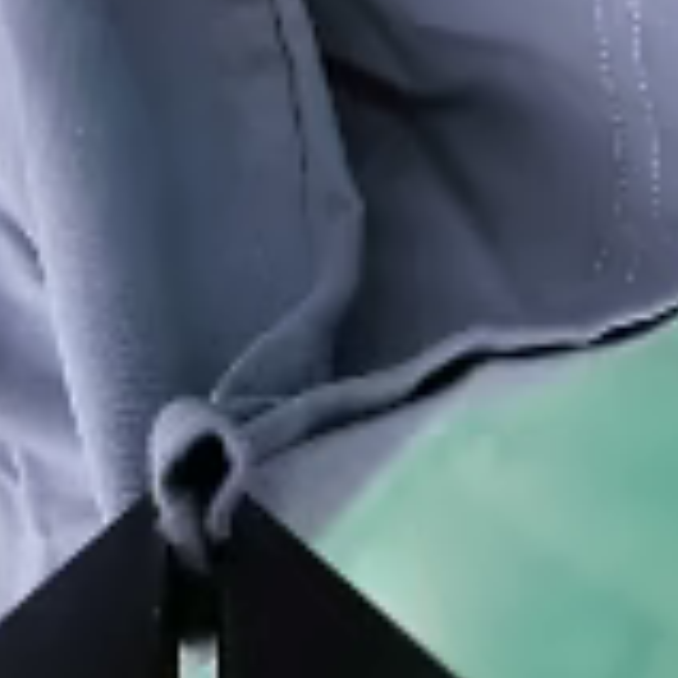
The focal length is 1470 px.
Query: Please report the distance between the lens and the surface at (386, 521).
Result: About 347 mm.
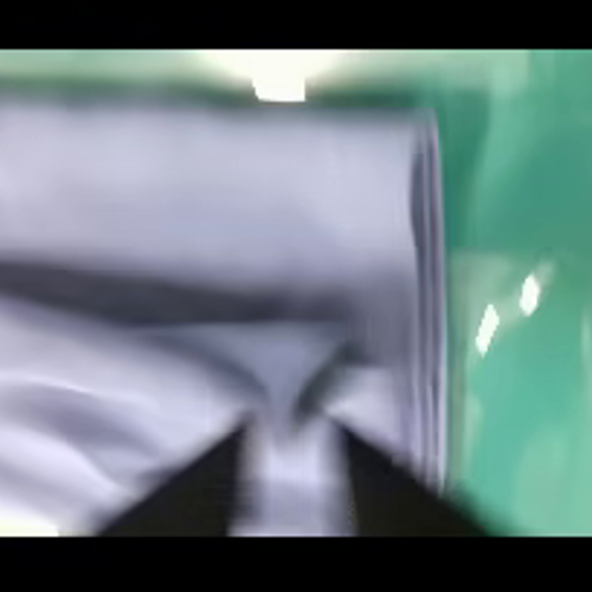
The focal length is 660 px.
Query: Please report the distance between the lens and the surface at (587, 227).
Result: About 207 mm.
